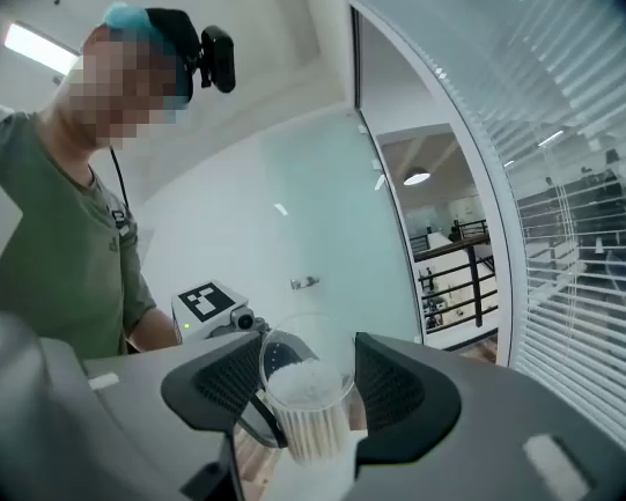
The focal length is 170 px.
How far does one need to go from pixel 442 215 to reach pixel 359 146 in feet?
6.24

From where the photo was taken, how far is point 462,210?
2188 mm

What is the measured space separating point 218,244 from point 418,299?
180.4 centimetres

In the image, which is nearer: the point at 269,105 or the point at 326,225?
the point at 326,225

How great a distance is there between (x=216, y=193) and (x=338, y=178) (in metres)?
1.18

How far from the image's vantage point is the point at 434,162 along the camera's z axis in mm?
2036

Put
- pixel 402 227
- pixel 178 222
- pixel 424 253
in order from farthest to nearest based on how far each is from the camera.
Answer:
1. pixel 178 222
2. pixel 424 253
3. pixel 402 227

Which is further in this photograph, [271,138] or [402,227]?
[271,138]

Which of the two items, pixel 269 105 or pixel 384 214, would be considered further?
pixel 269 105

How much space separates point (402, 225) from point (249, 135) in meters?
1.65

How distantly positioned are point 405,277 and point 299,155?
131.8cm

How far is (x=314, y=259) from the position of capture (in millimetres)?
1334

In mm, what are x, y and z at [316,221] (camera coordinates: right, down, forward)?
(27, -226, 1340)

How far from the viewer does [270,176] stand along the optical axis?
1432 millimetres

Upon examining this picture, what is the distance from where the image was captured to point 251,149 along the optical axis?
4.877 feet

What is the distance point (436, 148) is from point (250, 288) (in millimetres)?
2992

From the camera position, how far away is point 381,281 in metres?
1.25

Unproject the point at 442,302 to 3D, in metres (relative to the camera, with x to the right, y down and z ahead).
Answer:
(1.287, 0.518, 1.462)

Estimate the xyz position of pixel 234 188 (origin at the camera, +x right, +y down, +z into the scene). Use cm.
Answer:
(-74.5, -59.3, 151.3)

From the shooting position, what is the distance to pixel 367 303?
49.59 inches

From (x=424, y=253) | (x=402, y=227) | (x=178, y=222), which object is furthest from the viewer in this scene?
(x=178, y=222)

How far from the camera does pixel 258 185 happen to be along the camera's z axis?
145.5 centimetres

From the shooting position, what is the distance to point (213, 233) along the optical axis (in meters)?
1.55
